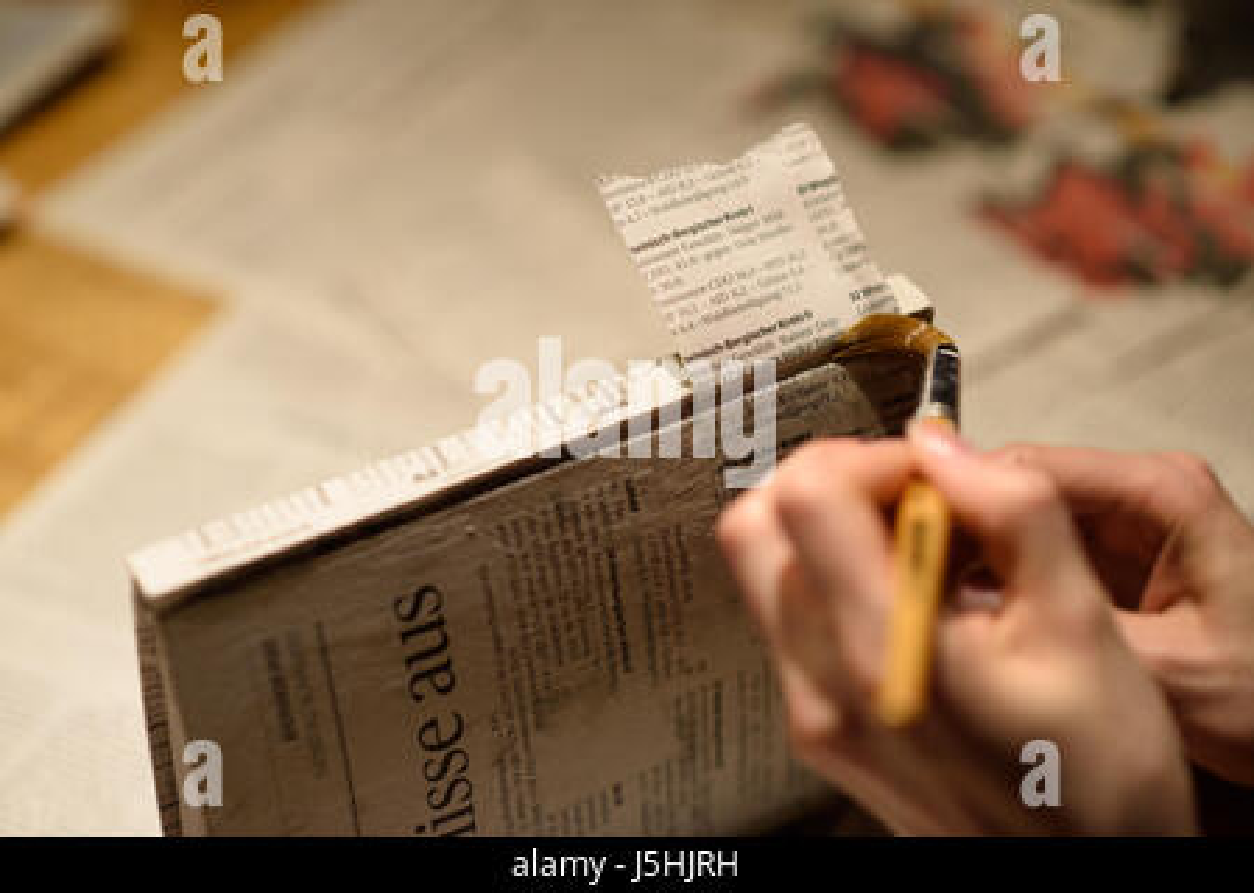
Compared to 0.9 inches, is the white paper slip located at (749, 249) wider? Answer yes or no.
yes
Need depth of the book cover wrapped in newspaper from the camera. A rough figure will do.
16 inches from the camera.
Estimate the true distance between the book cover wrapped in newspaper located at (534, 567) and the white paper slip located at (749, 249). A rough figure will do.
I'd say 3 inches.
